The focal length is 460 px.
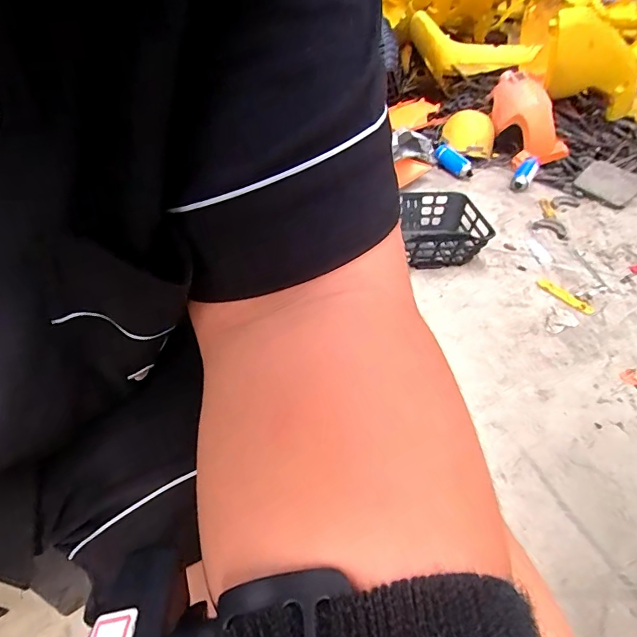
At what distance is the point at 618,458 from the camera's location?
868mm

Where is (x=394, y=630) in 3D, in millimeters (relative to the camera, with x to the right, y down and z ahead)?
(16, 64, 94)

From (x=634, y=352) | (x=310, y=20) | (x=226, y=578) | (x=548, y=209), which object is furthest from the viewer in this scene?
(x=548, y=209)

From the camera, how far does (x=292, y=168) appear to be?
0.157 meters

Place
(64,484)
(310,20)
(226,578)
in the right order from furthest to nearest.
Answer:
(64,484)
(310,20)
(226,578)

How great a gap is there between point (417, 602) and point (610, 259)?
1.428 meters

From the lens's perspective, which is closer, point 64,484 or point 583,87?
point 64,484

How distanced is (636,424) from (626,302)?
38.1 centimetres

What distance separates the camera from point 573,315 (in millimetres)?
1108

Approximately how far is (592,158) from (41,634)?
6.145ft

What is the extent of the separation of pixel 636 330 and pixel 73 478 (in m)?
1.242

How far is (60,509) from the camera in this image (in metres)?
0.285

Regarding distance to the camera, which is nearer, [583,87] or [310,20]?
[310,20]

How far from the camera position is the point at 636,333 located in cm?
110.4

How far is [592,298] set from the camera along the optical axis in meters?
1.164

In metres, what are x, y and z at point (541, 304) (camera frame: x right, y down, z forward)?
(0.551, -0.034, 1.129)

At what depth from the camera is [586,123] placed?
1.585 metres

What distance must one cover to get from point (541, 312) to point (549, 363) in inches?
6.90

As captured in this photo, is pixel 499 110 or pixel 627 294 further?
pixel 499 110

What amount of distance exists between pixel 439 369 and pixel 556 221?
1382 mm

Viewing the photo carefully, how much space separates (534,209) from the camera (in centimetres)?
139.2

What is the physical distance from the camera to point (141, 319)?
187 mm

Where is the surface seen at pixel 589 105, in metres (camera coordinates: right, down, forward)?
(0.947, -0.743, 1.595)
